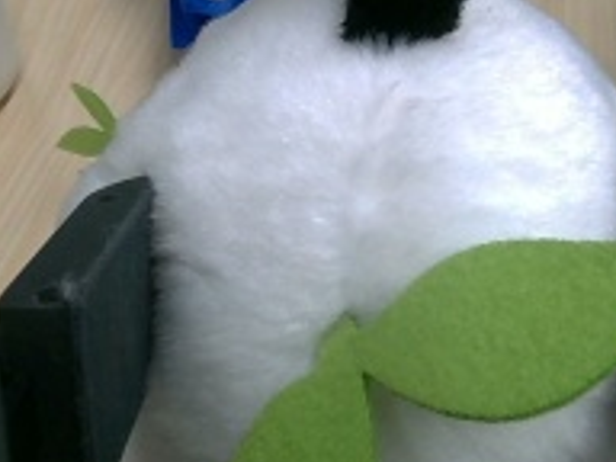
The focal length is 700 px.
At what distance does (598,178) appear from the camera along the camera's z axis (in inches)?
3.54

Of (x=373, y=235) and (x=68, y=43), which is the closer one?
(x=373, y=235)

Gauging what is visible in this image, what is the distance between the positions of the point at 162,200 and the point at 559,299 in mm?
52

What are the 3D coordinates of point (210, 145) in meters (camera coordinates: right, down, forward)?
(-0.013, -0.012, 0.095)

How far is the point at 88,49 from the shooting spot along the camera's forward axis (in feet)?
1.26

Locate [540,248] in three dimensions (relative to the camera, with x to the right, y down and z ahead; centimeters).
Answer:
(2.6, 0.2, 7.7)

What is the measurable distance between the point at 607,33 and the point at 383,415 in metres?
0.40

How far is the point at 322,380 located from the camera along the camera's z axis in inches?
3.13

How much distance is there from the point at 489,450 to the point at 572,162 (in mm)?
38

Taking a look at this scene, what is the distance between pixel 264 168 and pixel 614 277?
4.4 cm

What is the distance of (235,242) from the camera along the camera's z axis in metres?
0.09

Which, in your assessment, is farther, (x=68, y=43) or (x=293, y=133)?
(x=68, y=43)

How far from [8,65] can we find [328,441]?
326 mm

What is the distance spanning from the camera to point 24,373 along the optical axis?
0.07 metres

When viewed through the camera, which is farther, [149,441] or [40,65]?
[40,65]

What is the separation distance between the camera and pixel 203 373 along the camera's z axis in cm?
8.9

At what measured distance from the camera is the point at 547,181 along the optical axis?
8.8 centimetres

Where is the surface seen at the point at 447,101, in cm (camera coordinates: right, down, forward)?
(1.9, -1.7, 9.1)

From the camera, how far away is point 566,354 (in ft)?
0.23

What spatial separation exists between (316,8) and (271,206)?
0.116 feet

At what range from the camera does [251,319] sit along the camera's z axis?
0.09 m
